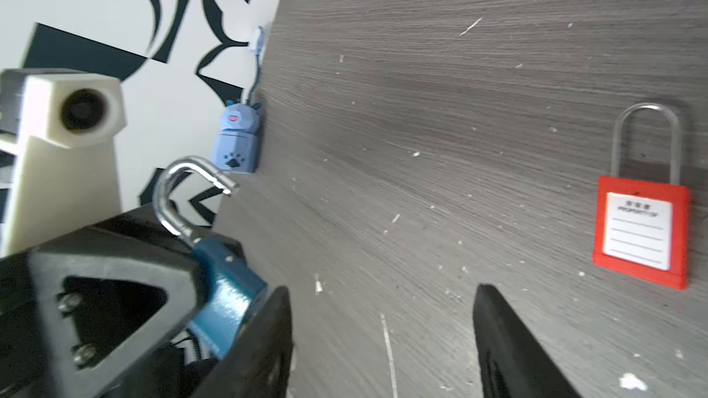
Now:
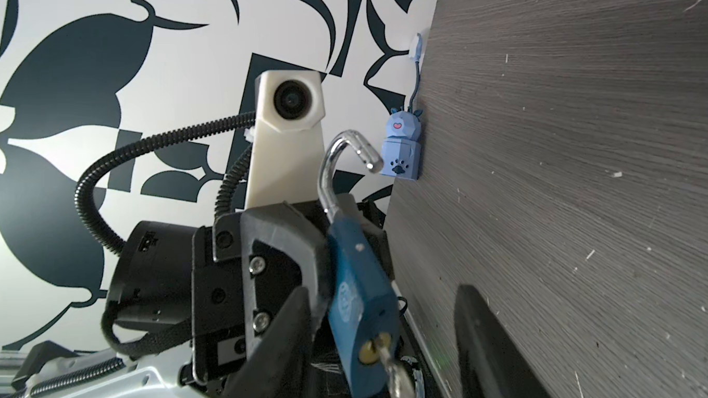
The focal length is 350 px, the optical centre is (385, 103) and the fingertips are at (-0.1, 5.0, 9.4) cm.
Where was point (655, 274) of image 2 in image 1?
[435, 224]
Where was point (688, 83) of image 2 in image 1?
[460, 86]
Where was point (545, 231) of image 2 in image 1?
[364, 205]
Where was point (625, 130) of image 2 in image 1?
[423, 120]
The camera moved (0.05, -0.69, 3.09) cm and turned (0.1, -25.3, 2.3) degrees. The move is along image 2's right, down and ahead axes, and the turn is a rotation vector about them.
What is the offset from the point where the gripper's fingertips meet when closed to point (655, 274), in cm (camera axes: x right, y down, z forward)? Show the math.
Match in image 1: (435, 224)
Lens distortion: small
With the camera's turn undone = (435, 224) rotated by (-0.1, 25.3, -2.3) degrees = (622, 242)
Disparity in x = 622 - 655 = -33 px
Pixels from centre = 622 - 385 = 237 px
Depth = (focal length * move right - pixels from centre * move ahead) / disparity = (350 * 0.05 - 237 * 3.09) / (-33) = (17.5 - 732.33) / (-33) = -714.83 / (-33) = 21.7 cm
Right of the camera: about 16.8 cm
Down from the camera: about 9.9 cm
From the fingertips = (right, down, depth) - fingertips = (16.8, 9.9, 21.7) - (-0.1, 5.0, 9.4) = (16.9, 4.9, 12.3) cm
Between the fingers? no
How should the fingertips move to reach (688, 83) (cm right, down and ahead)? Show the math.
Match in image 1: (460, 86)
Lens distortion: small
With the camera's turn undone = (460, 86) rotated by (-0.1, 25.3, -2.3) degrees = (651, 75)
Disparity in x = 651 - 688 = -37 px
Pixels from centre = 651 - 385 = 266 px
Depth = (focal length * move right - pixels from centre * move ahead) / disparity = (350 * 0.05 - 266 * 3.09) / (-37) = (17.5 - 821.94) / (-37) = -804.44 / (-37) = 21.7 cm
Right of the camera = (x - centre x) * depth / focal length = (688 - 385) * 21.7 / 350 = 18.8 cm
Down from the camera = (y - centre y) * depth / focal length = (83 - 103) * 21.7 / 350 = -1.2 cm
From the fingertips = (right, down, depth) - fingertips = (18.8, -1.2, 21.7) - (-0.1, 5.0, 9.4) = (18.9, -6.2, 12.3) cm
Between the fingers? no
